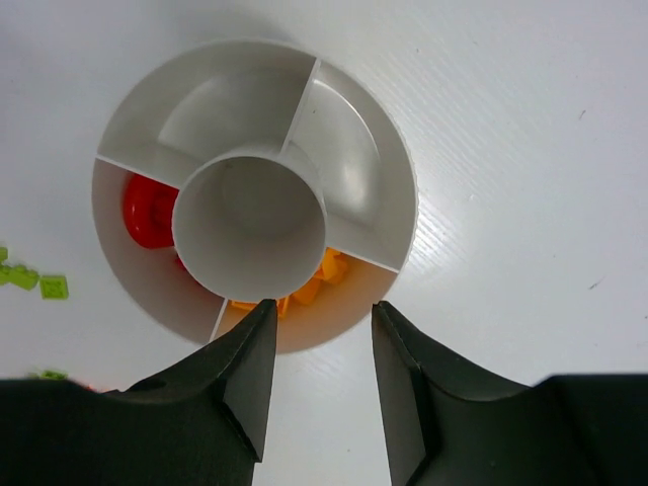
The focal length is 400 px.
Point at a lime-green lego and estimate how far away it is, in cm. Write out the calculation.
Pixel: (53, 284)
Opposite edges: (41, 287), (67, 287)
Span in pixels = 67 - 41 = 26 px
Actual span ≈ 1.9 cm
Depth = focal length * actual span / span in pixels = 400 * 1.9 / 26 = 29.2 cm
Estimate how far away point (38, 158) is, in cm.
25.3
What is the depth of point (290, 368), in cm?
31.7
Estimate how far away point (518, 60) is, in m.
0.255
